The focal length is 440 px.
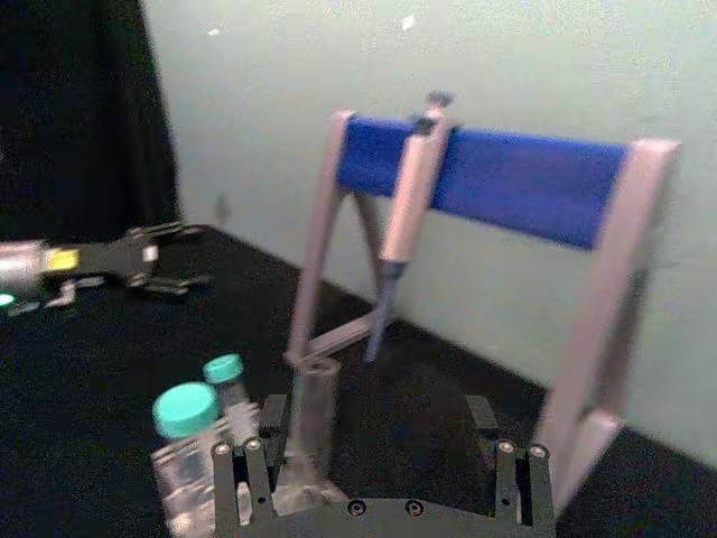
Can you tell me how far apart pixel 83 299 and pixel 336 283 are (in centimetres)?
37.6

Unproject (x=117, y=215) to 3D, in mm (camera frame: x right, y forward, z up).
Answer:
(-544, 1000, 123)

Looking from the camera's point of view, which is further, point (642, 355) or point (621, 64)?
point (642, 355)

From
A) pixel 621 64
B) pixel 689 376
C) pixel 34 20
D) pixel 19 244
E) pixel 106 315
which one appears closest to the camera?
pixel 621 64

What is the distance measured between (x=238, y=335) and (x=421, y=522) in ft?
1.62

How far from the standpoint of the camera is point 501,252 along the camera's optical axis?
0.48m

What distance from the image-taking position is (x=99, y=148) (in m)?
0.94

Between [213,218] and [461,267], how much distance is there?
630 millimetres

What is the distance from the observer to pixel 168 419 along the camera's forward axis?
0.830 ft

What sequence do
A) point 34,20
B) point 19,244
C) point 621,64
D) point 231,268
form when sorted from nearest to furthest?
1. point 621,64
2. point 19,244
3. point 231,268
4. point 34,20

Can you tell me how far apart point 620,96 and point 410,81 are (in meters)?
0.22

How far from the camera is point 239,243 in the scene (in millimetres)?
867

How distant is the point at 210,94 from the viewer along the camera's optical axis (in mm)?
822

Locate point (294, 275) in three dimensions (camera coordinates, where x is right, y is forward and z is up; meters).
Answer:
(-0.102, 0.735, -0.009)

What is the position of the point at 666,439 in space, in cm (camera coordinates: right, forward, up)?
(28.5, 40.1, -15.7)

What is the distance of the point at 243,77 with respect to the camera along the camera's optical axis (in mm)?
730

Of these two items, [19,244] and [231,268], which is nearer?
[19,244]

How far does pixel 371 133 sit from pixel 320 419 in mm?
292

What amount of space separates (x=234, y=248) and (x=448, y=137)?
0.58 meters

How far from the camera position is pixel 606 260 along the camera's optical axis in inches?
10.68

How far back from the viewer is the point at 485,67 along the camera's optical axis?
430 millimetres

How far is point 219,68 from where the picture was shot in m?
0.78

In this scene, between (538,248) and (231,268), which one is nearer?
(538,248)
